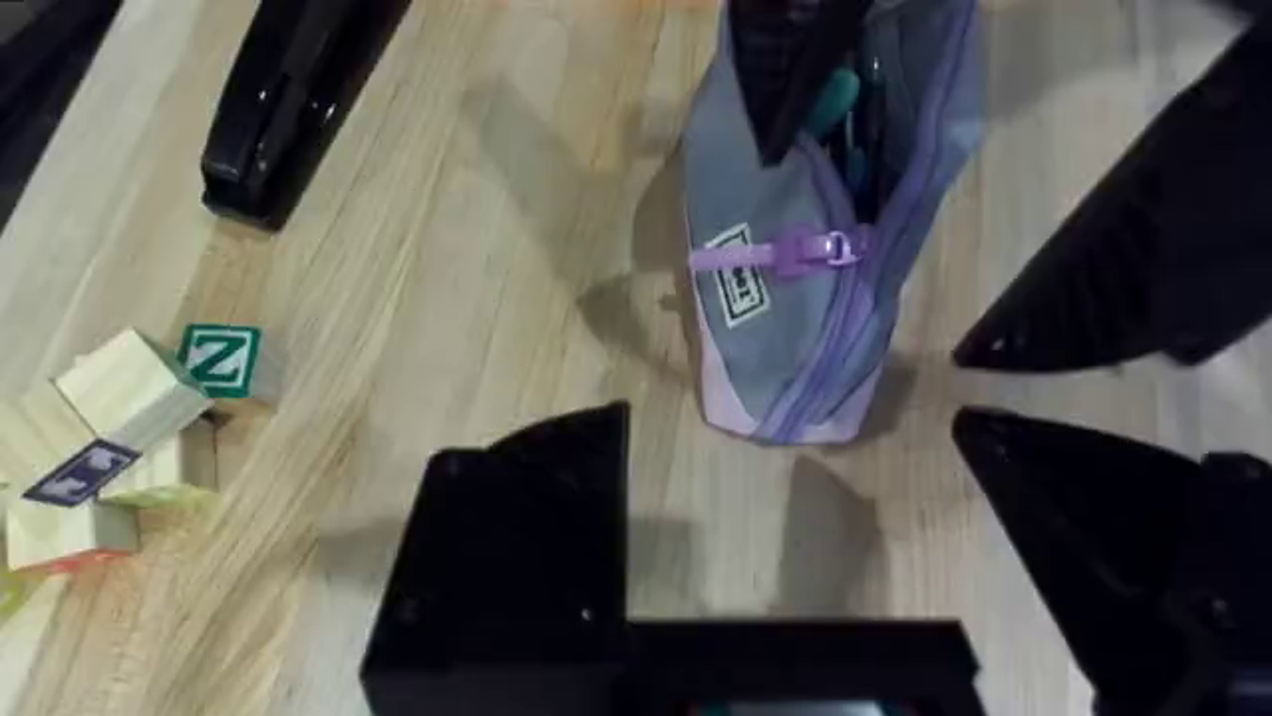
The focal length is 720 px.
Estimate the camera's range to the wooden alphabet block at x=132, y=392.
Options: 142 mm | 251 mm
251 mm
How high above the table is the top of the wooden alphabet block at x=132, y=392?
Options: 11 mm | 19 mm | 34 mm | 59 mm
59 mm
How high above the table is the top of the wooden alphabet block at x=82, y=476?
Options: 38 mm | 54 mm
54 mm
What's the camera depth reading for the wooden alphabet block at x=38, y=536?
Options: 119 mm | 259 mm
259 mm
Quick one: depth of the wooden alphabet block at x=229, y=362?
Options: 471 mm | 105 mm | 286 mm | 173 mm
286 mm
